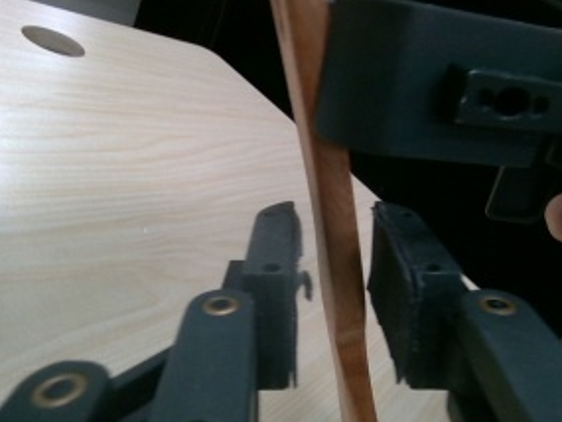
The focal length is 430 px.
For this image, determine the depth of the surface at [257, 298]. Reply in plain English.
From where the picture was taken, the surface at [257, 298] is about 7.7 centimeters away.
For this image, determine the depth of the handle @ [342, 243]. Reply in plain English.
From where the picture was taken, the handle @ [342, 243] is about 9.0 centimeters away.
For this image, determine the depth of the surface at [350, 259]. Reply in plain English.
From where the picture was taken, the surface at [350, 259] is about 9.2 centimeters away.
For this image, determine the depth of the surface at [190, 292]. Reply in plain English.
From where the picture was taken, the surface at [190, 292] is about 22.3 centimeters away.
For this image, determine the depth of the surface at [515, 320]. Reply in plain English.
From where the picture was taken, the surface at [515, 320] is about 6.6 centimeters away.
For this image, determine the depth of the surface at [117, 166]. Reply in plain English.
From where the picture was taken, the surface at [117, 166] is about 27.6 centimeters away.
